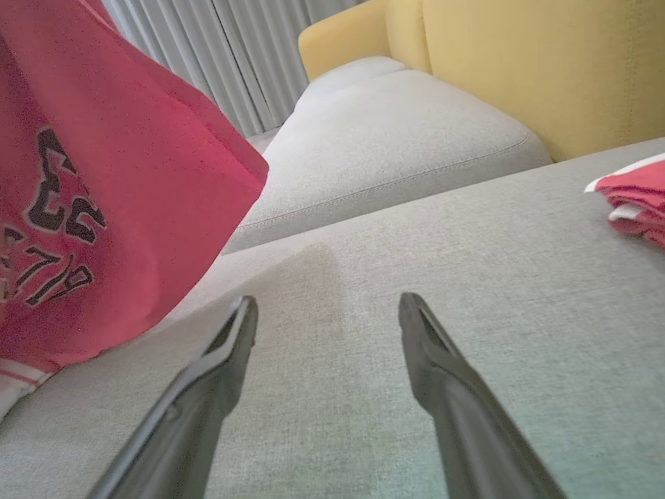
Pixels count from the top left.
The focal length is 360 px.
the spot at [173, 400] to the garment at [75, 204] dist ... 10.3 in
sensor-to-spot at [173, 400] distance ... 2.7 in
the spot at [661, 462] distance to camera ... 4.6 in
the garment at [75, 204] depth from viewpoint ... 10.4 in
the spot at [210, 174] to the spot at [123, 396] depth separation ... 1.8 in
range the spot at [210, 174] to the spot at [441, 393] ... 9.8 in
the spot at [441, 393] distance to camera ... 2.9 in
